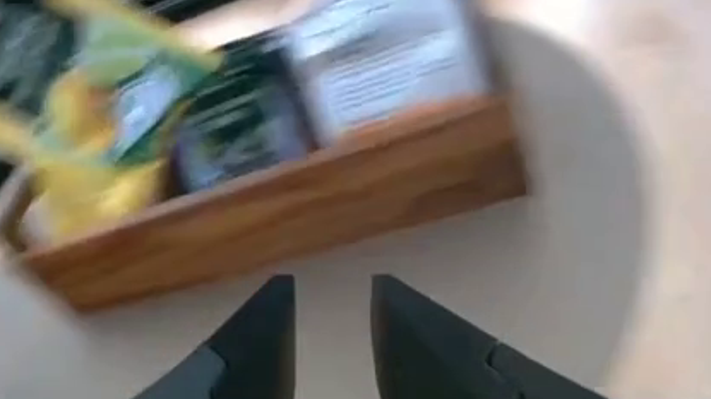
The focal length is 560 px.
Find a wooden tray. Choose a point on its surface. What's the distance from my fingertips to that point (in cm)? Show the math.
Where the fingertips would meet: pixel (335, 304), depth: about 11.0 cm
Wooden tray: pixel (434, 166), depth: about 21.5 cm
Ahead = object depth - fingertip depth = 21.5 - 11.0 = 10.5 cm
Right of the fingertips: about 4.8 cm
Down from the fingertips: about -3.5 cm
Distance = sqrt(ahead^2 + right^2 + down^2) = sqrt(10.5^2 + 4.8^2 + (-3.5)^2) = 12.1 cm
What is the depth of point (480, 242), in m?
0.22
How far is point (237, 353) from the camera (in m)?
0.07
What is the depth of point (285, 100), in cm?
25.2
